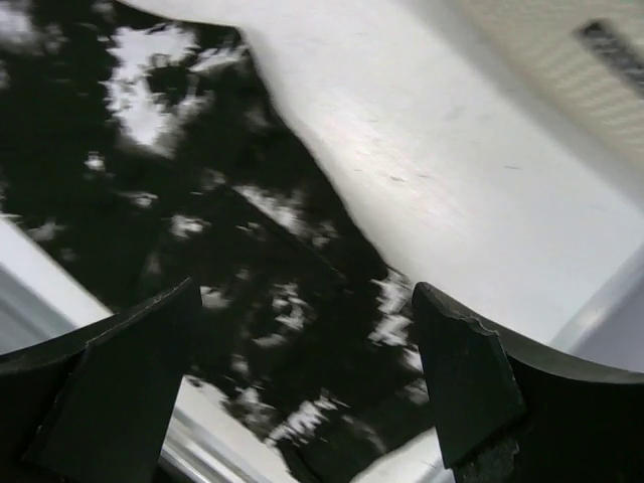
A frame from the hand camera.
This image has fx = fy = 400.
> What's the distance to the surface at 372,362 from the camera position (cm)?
30.9
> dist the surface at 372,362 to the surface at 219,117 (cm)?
22.8
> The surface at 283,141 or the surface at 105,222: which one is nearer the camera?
surface at 283,141
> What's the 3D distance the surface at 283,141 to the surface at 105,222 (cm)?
18.0
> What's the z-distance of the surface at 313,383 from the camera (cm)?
32.4
